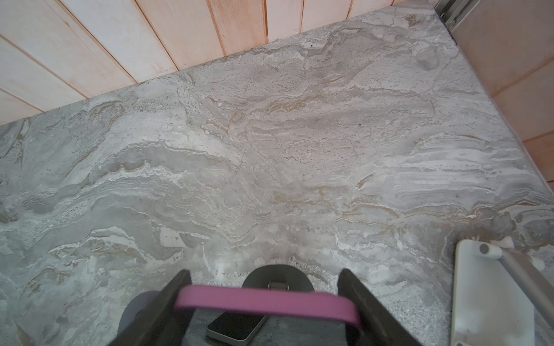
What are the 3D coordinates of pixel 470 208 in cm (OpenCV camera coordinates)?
(22.5, 4.0, 20.9)

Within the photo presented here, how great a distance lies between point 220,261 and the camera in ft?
0.715

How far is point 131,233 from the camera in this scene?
0.234 metres

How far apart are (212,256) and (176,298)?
15.7 centimetres

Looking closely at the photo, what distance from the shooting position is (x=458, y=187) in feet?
0.707

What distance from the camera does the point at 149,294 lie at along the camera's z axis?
0.707 ft

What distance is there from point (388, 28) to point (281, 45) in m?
0.152

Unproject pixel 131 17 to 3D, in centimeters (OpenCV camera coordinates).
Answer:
(-14.6, -15.8, 21.4)

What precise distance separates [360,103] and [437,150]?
0.101 meters

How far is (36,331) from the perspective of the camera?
217 millimetres

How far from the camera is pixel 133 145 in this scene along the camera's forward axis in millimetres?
262

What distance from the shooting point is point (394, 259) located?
0.204 metres

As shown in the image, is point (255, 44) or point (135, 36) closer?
point (135, 36)

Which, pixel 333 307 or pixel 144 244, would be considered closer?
pixel 333 307

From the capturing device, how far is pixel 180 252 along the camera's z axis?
8.82 inches

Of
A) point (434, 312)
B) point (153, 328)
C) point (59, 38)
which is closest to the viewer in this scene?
point (153, 328)

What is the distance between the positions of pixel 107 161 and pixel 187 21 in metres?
0.198

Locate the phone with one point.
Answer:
[238,327]
